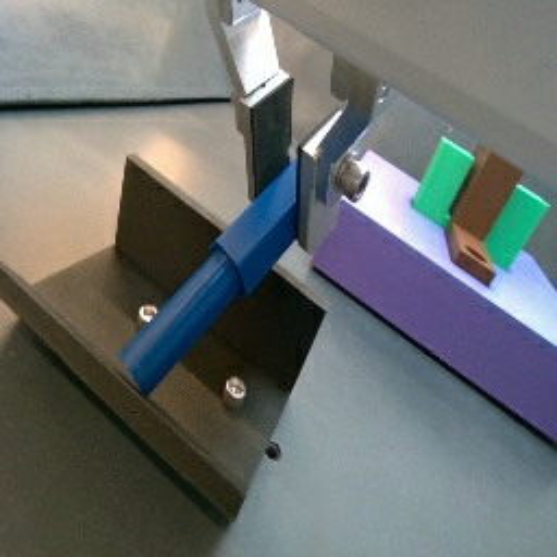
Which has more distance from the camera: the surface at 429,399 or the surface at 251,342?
The surface at 429,399.
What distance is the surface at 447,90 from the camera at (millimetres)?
Approx. 60 mm.
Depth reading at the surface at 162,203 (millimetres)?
Approx. 176 mm.
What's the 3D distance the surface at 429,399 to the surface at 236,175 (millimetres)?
Approx. 244 mm.
